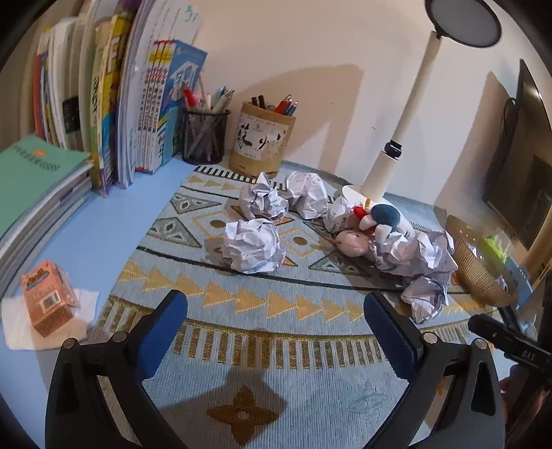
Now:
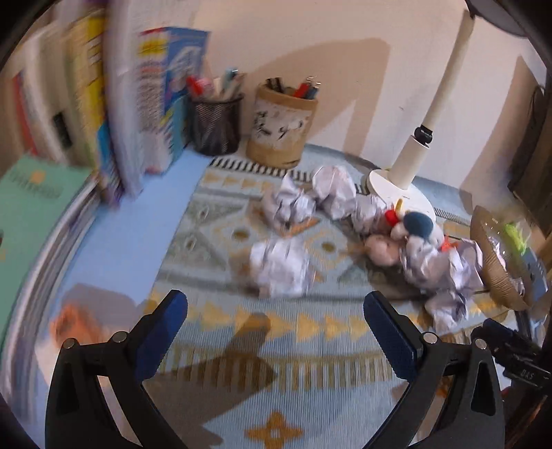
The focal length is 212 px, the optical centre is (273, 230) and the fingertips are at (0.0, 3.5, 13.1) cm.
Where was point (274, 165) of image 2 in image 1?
[253, 174]
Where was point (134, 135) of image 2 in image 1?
[132, 132]
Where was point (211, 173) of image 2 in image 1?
[196, 176]
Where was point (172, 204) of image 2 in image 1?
[156, 196]
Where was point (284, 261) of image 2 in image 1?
[256, 234]
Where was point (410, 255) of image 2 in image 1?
[379, 242]
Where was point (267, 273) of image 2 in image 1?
[238, 245]
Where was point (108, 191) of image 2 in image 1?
[101, 177]
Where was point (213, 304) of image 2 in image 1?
[185, 276]
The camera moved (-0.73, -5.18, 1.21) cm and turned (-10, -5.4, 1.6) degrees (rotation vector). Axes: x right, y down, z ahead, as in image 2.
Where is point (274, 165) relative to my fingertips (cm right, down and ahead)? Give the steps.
Match in image 1: (253, 174)
Lens distortion: small
With the camera's turn undone = (253, 174) rotated by (10, 5.4, -1.6) degrees = (270, 133)
Shift in y = 133 − 165 = -32 px
Pixels from centre = 133 − 230 = -97 px
Depth = (focal length × move down − pixels from centre × move ahead) ÷ shift = (212 × (-5.18) − (-97) × 1.21) ÷ (-32) = (-1098.16 − (-117.37)) ÷ (-32) = -980.79 ÷ (-32) = 30.6 cm
Right of the camera ≈ 0.1 cm
Down from the camera ≈ -9.7 cm
Offset = (right, down, depth) − fingertips = (0.1, -9.7, 30.6) − (0.0, 3.5, 13.1) = (0.1, -13.2, 17.5) cm
Is that point where the fingertips would close? no
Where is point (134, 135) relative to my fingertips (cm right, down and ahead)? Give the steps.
Match in image 1: (132, 132)
Lens distortion: too large to triangulate
Estimated depth ≈ 19.1 cm
Right of the camera ≈ -16.3 cm
Down from the camera ≈ -11.1 cm
Offset = (right, down, depth) − fingertips = (-16.3, -11.1, 19.1) − (0.0, 3.5, 13.1) = (-16.3, -14.6, 6.0) cm
Is that point where the fingertips would close? no
